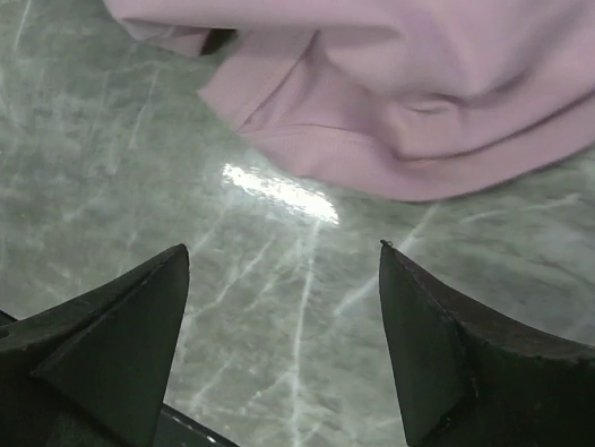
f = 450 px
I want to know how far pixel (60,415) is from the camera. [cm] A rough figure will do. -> 7 centimeters
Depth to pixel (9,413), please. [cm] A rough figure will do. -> 6 centimeters
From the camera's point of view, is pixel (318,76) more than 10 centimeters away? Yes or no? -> yes
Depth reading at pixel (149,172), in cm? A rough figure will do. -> 25 centimeters
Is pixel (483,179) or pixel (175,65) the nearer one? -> pixel (483,179)
